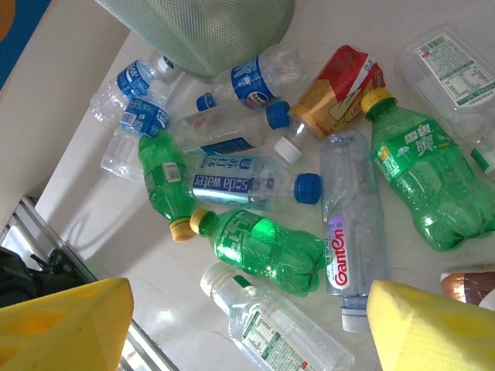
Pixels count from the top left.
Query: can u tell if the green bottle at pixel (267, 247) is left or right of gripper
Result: Right
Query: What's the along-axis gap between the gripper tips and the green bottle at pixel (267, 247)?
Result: 6.5 inches
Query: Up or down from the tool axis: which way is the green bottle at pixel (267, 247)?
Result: Down
